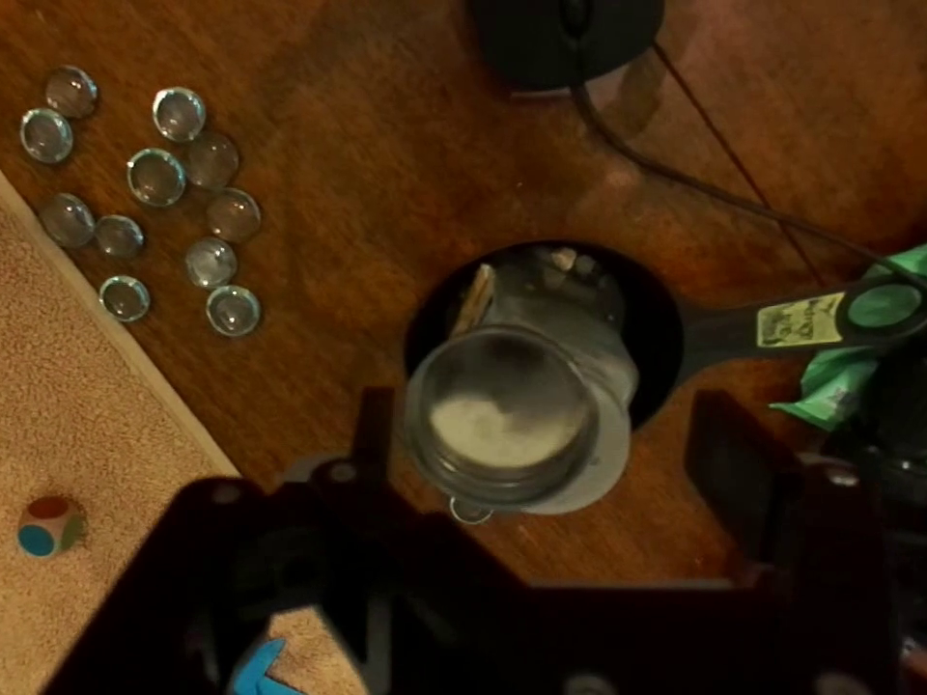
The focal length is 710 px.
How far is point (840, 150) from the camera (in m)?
0.246
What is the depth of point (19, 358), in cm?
29.1
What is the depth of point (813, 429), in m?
0.281
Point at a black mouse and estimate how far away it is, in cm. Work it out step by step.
Location: (555, 41)
Edge pixels: (480, 45), (650, 45)
Span in the image = 650 - 480 = 170 px
Physical span ~ 5.3 cm
Depth = focal length * physical span / span in the image = 710 * 5.3 / 170 = 22.1 cm
